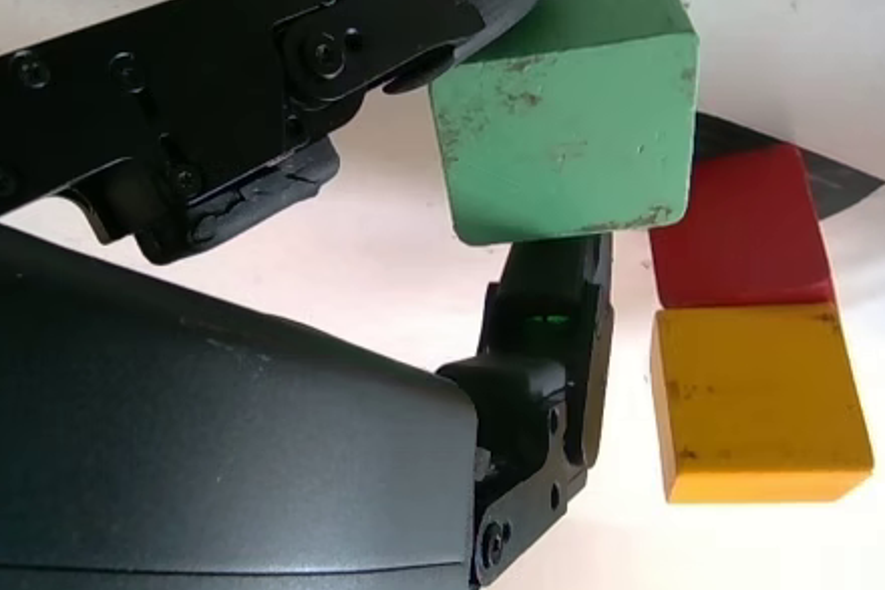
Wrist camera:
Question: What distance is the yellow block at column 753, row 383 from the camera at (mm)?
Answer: 209 mm

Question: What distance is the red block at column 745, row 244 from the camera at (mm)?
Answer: 224 mm

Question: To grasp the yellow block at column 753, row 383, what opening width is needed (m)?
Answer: 0.050 m

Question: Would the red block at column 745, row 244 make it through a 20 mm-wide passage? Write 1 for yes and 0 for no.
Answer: 0

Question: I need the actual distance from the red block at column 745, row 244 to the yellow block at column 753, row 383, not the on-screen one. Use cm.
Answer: 3.9 cm

